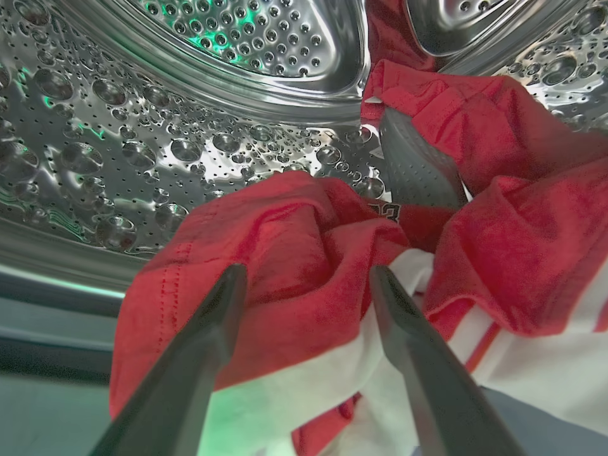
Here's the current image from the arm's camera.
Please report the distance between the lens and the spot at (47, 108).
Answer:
About 238 millimetres.
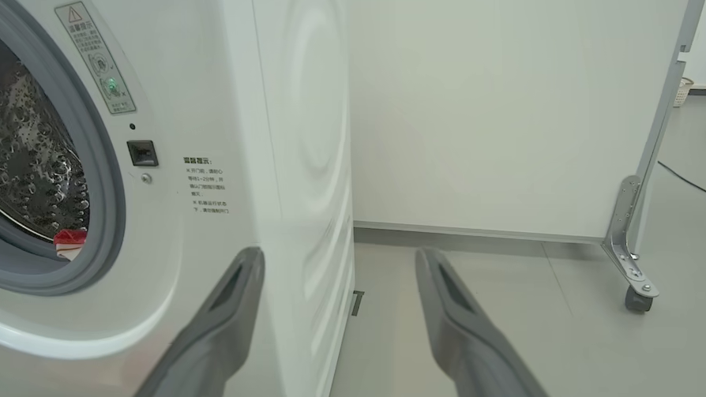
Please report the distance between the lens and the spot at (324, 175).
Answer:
About 529 millimetres.
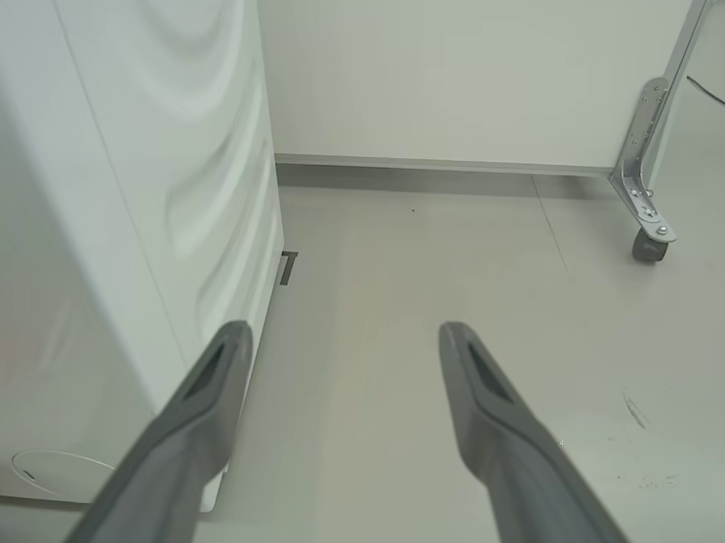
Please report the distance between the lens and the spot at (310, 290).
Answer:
About 754 millimetres.
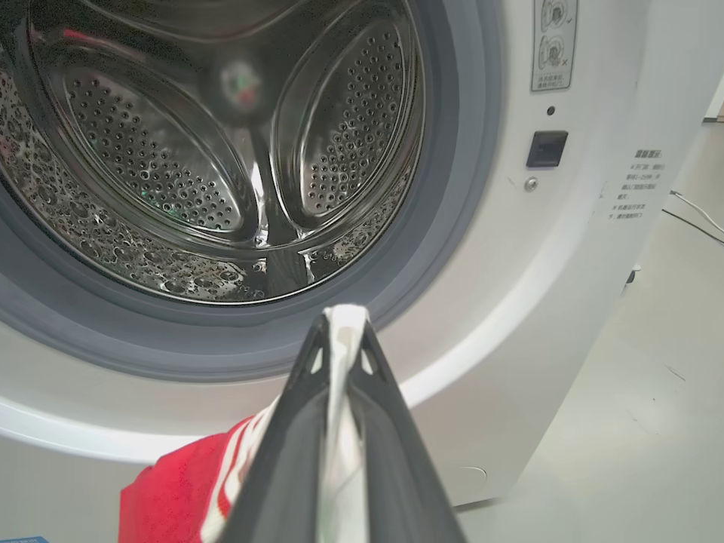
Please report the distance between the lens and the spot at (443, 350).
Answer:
About 310 millimetres.
